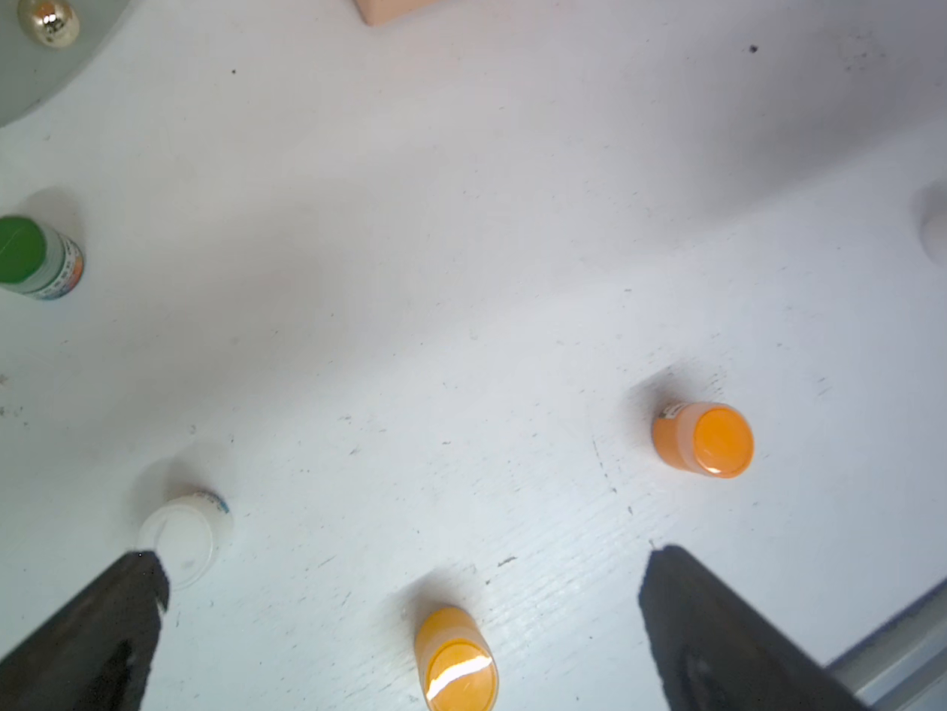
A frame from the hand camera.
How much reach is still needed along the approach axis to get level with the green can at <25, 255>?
About 15.0 cm.
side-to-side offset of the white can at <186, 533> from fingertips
For the white can at <186, 533>: 9.6 cm to the left.
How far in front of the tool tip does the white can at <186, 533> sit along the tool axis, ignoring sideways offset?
9.1 cm ahead.
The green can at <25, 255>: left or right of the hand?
Left, that's it.
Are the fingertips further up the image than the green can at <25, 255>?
No.
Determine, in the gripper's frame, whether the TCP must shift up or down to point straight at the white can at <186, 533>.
For pointing at the white can at <186, 533>, the required vertical shift in the gripper's frame is down.
